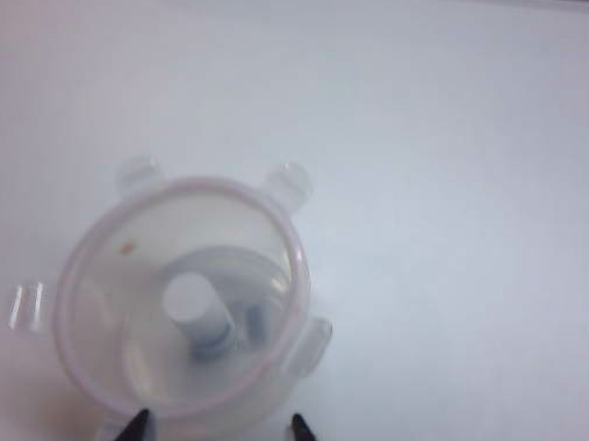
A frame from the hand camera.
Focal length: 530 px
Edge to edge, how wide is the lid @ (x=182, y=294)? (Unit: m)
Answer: roughly 0.151 metres
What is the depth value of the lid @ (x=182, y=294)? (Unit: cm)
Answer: roughly 32.3 centimetres
